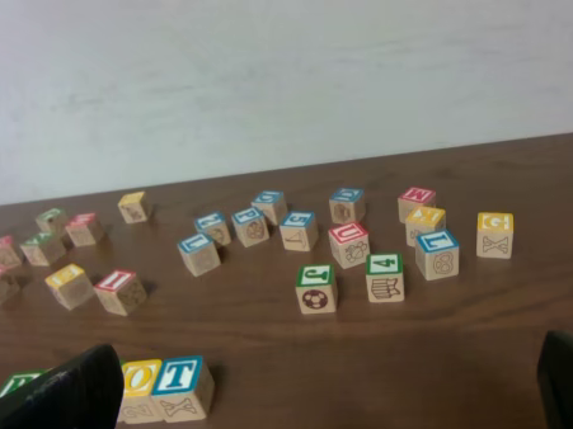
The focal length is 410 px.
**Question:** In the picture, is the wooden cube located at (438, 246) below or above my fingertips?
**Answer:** Above.

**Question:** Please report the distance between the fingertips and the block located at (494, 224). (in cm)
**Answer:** 31.7 centimeters.

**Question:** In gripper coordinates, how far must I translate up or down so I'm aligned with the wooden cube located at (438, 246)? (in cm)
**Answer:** 9.1 centimeters down.

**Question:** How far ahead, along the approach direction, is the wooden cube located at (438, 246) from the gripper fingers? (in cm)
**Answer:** 24.3 centimeters.

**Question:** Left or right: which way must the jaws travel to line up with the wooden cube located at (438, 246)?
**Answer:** Right.

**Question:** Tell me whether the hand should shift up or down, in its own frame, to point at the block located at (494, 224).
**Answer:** Down.

